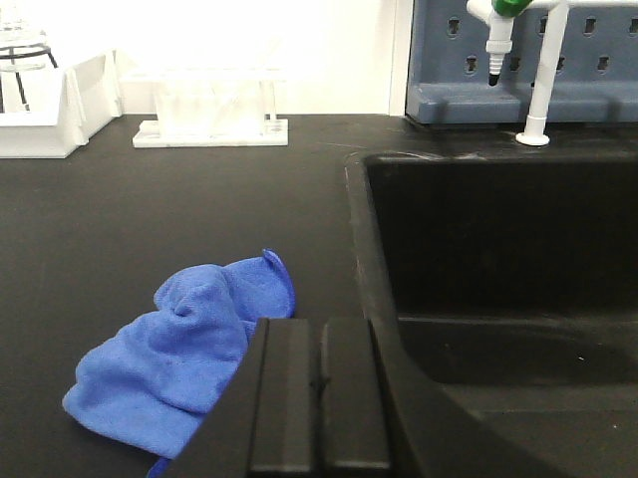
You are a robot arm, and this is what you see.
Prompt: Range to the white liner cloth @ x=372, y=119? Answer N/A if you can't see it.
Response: N/A

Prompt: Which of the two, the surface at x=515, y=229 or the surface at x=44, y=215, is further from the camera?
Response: The surface at x=515, y=229

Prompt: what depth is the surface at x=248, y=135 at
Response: 0.708 metres

